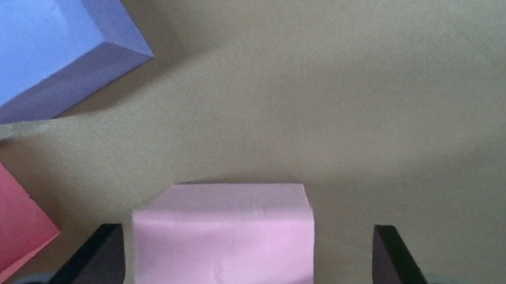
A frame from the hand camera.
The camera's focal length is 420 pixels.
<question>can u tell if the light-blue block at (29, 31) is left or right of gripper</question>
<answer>Hmm, left.</answer>
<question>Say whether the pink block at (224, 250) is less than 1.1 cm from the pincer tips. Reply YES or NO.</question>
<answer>NO.</answer>
